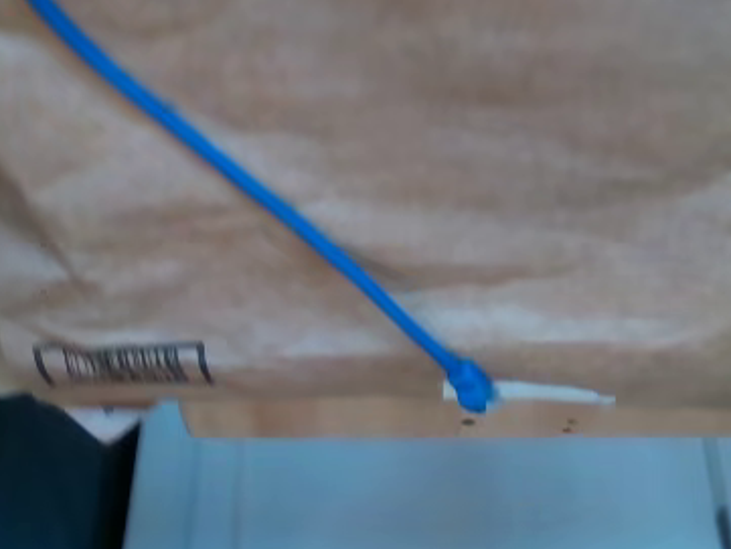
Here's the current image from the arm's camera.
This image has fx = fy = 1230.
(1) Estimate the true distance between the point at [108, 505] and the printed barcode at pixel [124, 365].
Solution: about 54.8in
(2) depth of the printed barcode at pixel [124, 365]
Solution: about 21.8in
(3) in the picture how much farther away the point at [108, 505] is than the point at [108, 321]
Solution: about 53.1in
